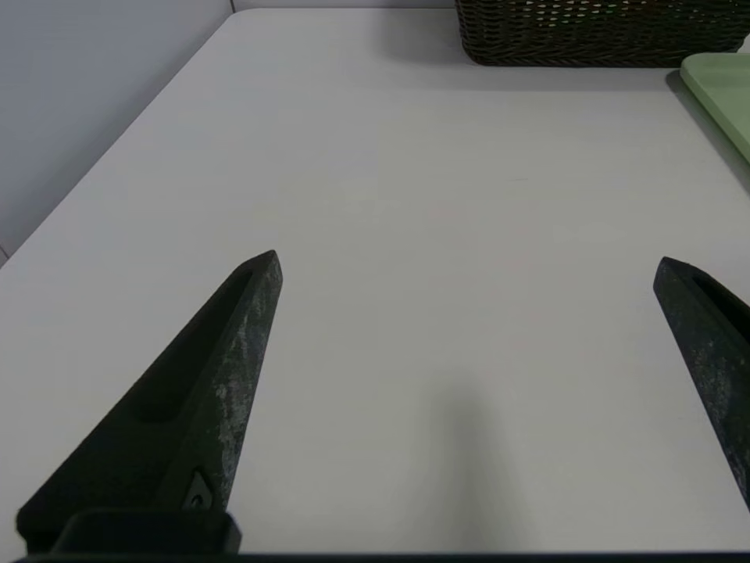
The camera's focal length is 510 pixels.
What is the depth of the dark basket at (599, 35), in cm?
41.5
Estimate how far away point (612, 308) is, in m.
0.236
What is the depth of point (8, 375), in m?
0.210
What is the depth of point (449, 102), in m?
0.387
